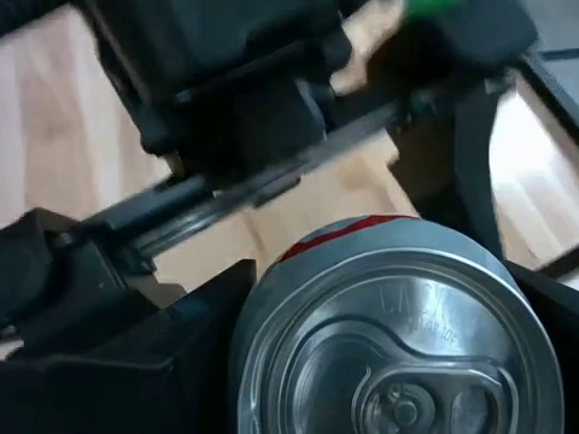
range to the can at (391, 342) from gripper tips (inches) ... 1.6
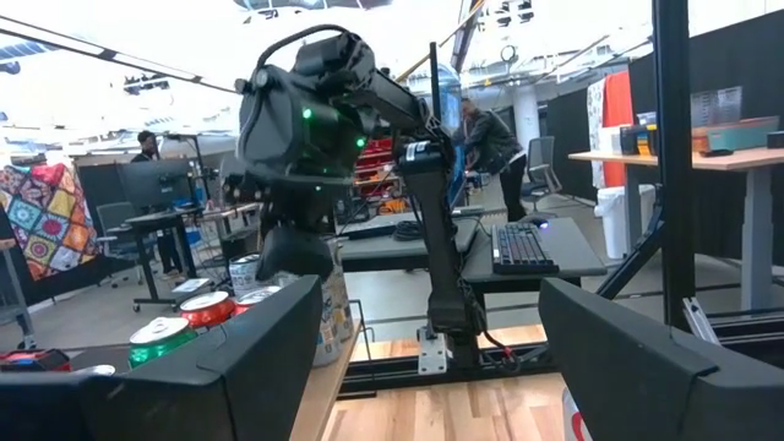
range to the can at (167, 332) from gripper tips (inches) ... 14.8
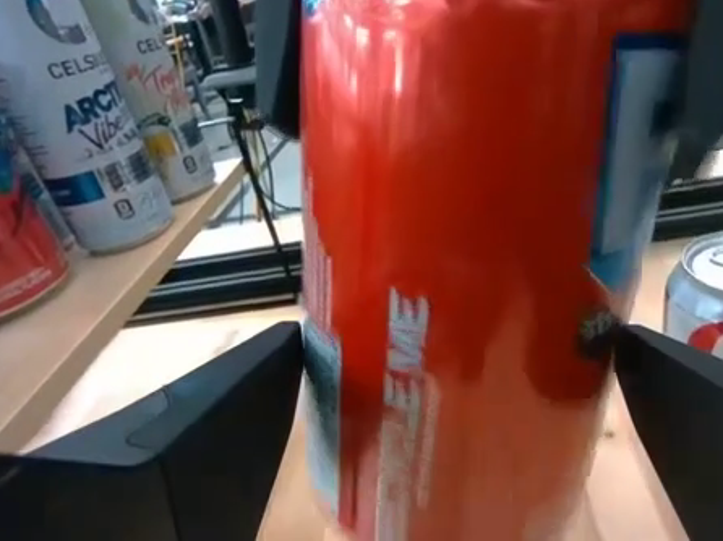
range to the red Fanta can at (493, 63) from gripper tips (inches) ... 2.4
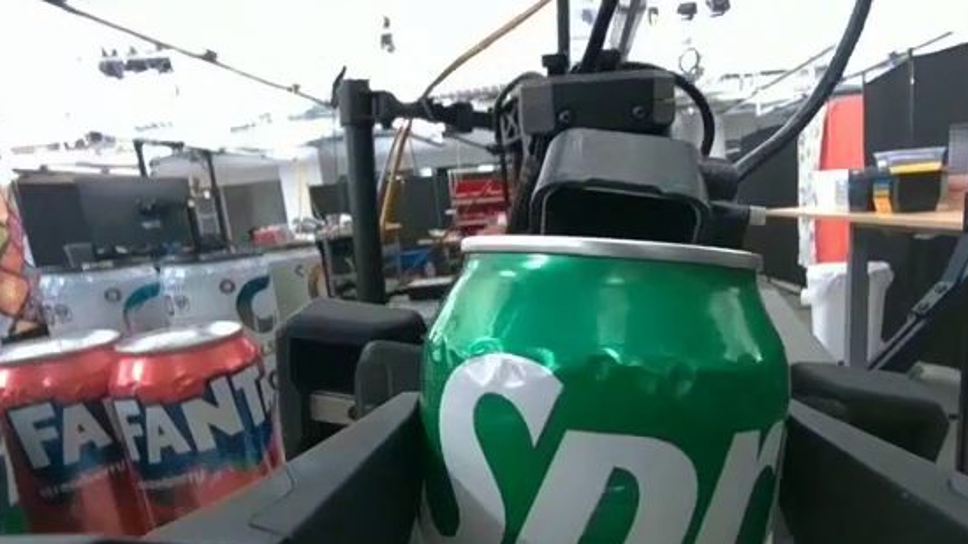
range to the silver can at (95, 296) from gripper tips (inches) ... 12.9
